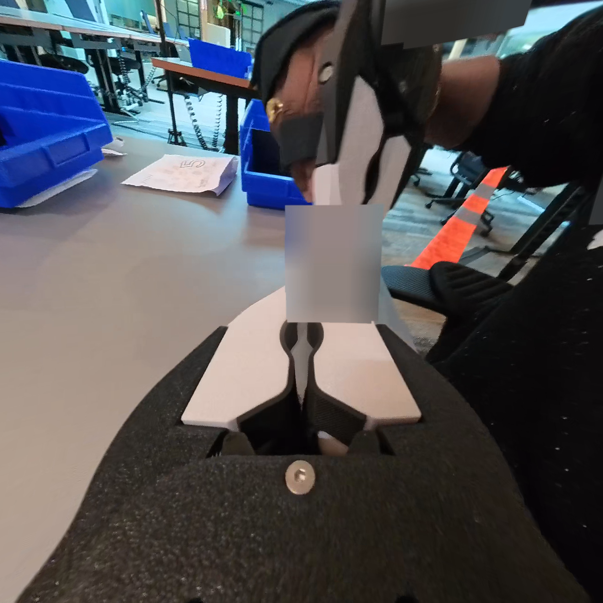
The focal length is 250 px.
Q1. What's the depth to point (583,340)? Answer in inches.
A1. Approximately 6.2 in.

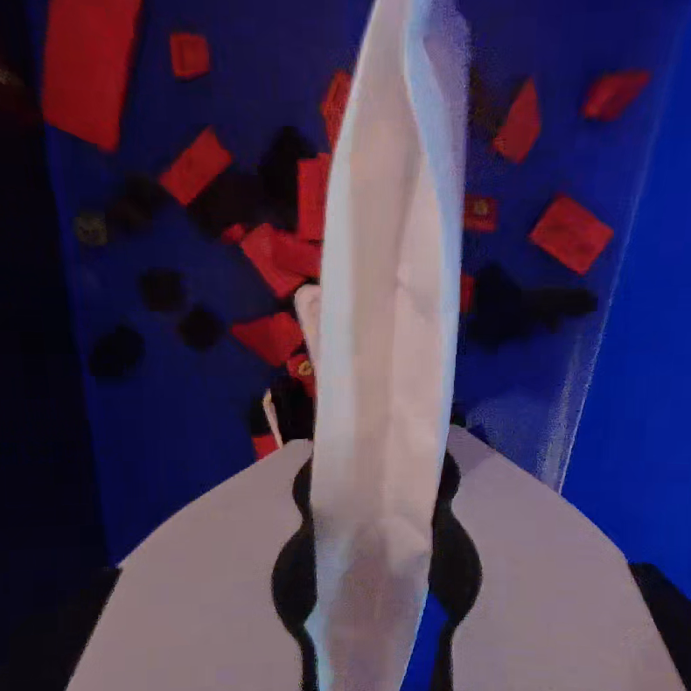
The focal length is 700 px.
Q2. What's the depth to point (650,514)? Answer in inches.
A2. Approximately 5.5 in.

